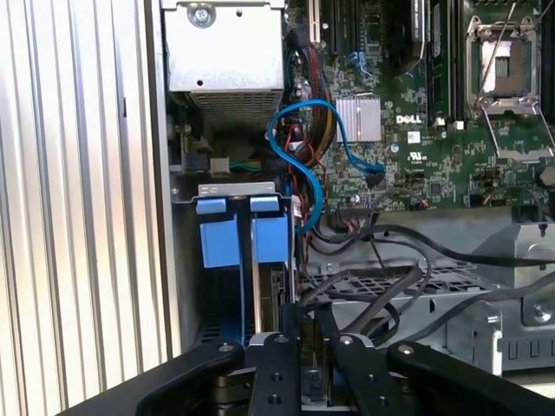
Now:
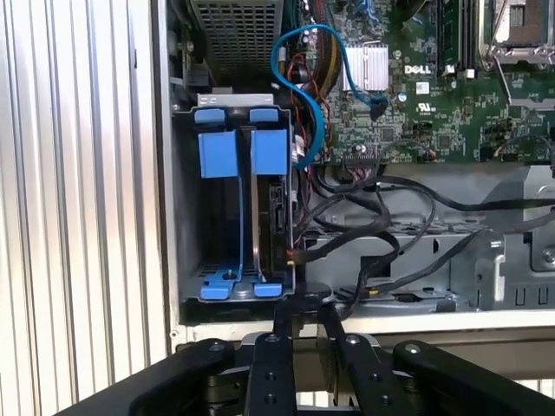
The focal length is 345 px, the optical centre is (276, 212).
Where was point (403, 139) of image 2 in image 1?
[396, 188]
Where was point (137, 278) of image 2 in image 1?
[132, 332]
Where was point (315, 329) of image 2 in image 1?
hidden
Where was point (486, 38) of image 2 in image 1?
[473, 88]
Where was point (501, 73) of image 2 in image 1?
[489, 124]
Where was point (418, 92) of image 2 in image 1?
[409, 141]
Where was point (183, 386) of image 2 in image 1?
on the gripper
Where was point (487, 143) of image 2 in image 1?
[477, 190]
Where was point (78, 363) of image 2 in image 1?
out of view
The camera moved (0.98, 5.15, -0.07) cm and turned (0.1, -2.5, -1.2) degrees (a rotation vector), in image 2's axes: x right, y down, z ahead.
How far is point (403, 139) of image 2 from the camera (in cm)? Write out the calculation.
In image 1: (396, 188)
Lens distortion: small
Without the rotation = (396, 188) rotated by (-0.1, 2.5, 1.2) degrees = (414, 191)
Disparity in y = 191 - 139 = 52 px
Pixels from centre = 191 - 212 = -21 px
Depth = (focal length * move down - pixels from centre * move ahead) / disparity = (345 * 5.15 - (-21) * (-0.07)) / 52 = (1776.75 - 1.47) / 52 = 1775.28 / 52 = 34.1 cm
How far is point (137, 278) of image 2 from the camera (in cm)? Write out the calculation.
In image 1: (132, 332)
Lens distortion: small
Without the rotation = (132, 332) rotated by (-0.1, 2.5, 1.2) degrees = (147, 328)
Disparity in y = 328 - 278 = 50 px
Pixels from centre = 328 - 212 = 116 px
Depth = (focal length * move down - pixels from centre * move ahead) / disparity = (345 * 5.15 - 116 * (-0.07)) / 50 = (1776.75 - (-8.12)) / 50 = 1784.87 / 50 = 35.7 cm
